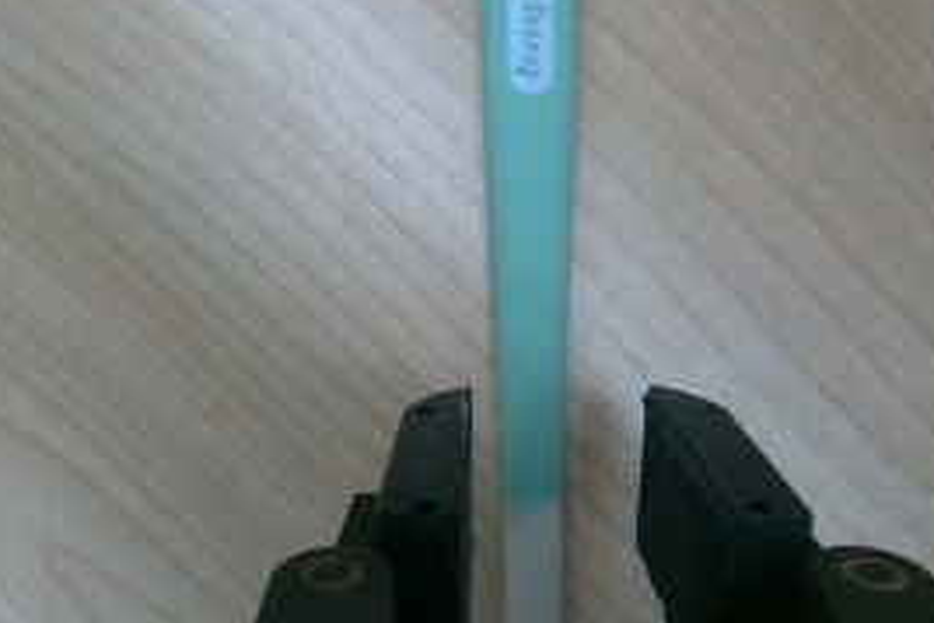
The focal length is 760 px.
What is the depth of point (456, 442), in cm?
8.5
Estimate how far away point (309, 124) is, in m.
0.123
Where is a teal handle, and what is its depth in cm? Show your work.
Location: (536, 306)
Endpoints: (491, 245), (568, 245)
Apparent span = 568 - 491 = 77 px
True span ≈ 1.2 cm
Depth = focal length * true span / apparent span = 760 * 1.2 / 77 = 11.8 cm
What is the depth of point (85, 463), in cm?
12.3
